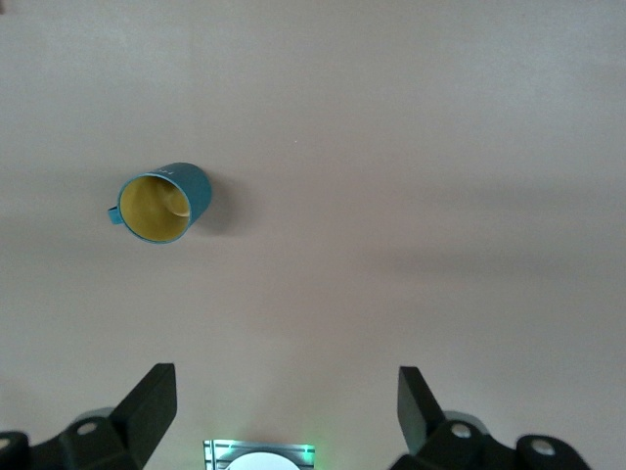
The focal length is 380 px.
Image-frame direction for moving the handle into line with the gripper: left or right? right
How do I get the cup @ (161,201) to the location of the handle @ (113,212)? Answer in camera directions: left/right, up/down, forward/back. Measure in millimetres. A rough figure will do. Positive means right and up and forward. -26, -20, -73
